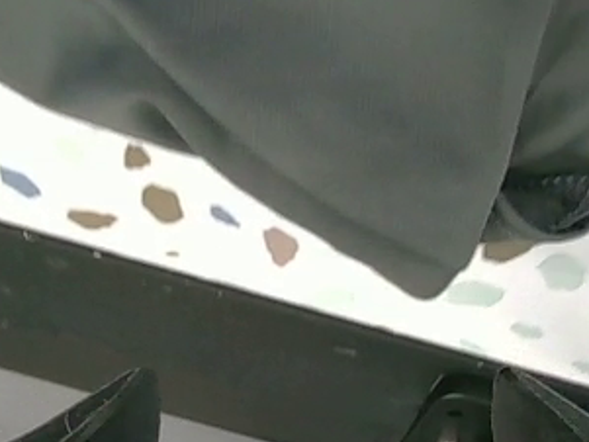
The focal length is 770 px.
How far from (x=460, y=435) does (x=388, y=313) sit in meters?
0.08

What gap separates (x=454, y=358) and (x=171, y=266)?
110mm

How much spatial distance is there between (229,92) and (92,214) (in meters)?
0.10

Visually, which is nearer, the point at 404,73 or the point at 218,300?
the point at 404,73

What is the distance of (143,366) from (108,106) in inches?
6.36

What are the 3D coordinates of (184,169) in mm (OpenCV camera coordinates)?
(-33, -15, 239)

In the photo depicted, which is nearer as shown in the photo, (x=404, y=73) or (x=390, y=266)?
(x=404, y=73)

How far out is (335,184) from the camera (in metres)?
0.20

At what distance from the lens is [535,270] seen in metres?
0.24

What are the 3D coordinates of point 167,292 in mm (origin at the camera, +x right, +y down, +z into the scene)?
(-47, 27, 290)

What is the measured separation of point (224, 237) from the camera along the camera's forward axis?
0.26m

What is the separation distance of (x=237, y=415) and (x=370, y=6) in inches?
9.10

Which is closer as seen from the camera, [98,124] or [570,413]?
[570,413]

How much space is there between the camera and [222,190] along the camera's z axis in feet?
0.80

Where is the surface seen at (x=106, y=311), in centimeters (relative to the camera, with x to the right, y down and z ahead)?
(-7.4, 3.6, 30.8)

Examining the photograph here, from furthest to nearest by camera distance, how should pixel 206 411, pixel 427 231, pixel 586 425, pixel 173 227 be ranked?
pixel 206 411 → pixel 173 227 → pixel 427 231 → pixel 586 425

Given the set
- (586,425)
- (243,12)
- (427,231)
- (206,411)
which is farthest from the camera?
(206,411)

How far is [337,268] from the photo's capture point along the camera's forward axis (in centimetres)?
26.0

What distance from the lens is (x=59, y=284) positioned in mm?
300

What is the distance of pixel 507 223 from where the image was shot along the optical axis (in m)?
0.21

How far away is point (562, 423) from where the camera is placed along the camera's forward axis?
10.5 centimetres

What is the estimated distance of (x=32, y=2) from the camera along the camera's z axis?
0.19 m

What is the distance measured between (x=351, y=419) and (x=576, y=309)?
122mm
